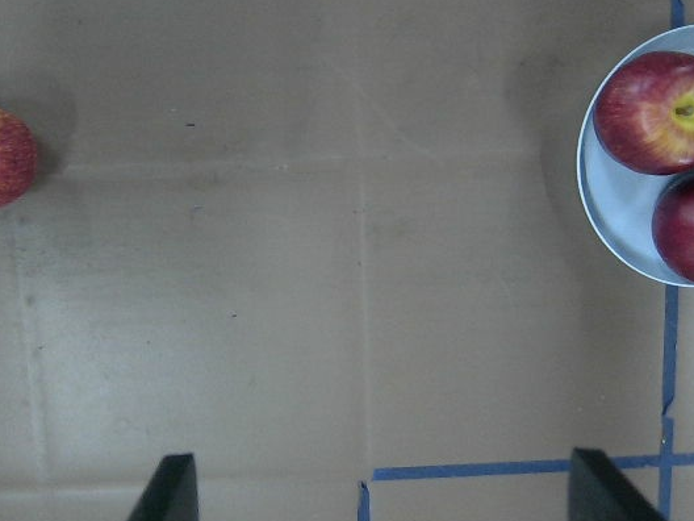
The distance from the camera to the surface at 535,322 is 0.470 metres.
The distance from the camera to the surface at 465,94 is 0.442 metres.
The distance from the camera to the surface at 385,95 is 0.439 metres.
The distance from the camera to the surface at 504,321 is 0.469 metres.
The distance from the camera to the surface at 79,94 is 0.428 metres.
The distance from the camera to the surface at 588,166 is 0.444 metres.
